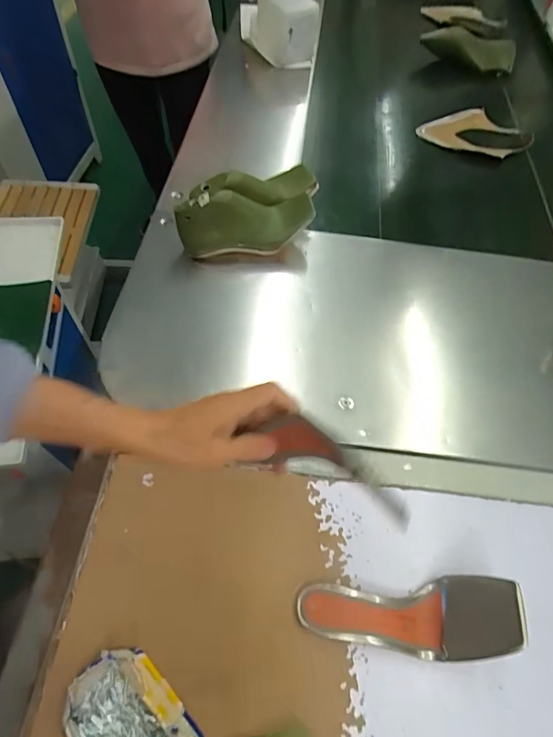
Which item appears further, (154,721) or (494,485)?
(494,485)

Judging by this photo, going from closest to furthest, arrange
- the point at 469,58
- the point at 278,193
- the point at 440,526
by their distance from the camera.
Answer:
the point at 440,526
the point at 278,193
the point at 469,58

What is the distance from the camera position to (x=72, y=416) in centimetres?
32.6

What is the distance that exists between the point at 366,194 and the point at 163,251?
41.9 centimetres

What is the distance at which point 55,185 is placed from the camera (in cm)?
115.4

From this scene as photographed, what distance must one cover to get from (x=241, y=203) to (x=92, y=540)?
506 millimetres

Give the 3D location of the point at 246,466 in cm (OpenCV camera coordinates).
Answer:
(-3.7, 12.2, 50.8)

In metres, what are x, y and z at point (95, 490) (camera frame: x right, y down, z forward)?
(-0.208, 0.141, 0.469)

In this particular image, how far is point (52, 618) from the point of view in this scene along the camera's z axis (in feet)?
1.349

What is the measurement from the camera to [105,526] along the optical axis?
0.460 meters

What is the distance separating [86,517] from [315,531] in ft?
0.845

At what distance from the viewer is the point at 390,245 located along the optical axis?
709mm

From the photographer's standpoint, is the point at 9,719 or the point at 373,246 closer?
the point at 9,719

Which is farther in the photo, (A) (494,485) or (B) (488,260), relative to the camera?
(B) (488,260)

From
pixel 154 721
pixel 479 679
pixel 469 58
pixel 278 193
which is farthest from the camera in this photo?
pixel 469 58

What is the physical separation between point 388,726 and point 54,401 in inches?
16.77

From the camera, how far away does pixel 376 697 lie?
39.6cm

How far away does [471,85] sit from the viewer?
1172mm

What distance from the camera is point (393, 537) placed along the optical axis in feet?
1.551

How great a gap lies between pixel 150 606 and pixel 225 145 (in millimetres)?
1159

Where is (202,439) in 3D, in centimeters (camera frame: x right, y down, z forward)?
(-5.9, 5.7, 32.4)

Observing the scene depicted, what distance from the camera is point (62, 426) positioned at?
0.327 meters

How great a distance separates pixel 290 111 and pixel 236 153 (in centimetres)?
20.5
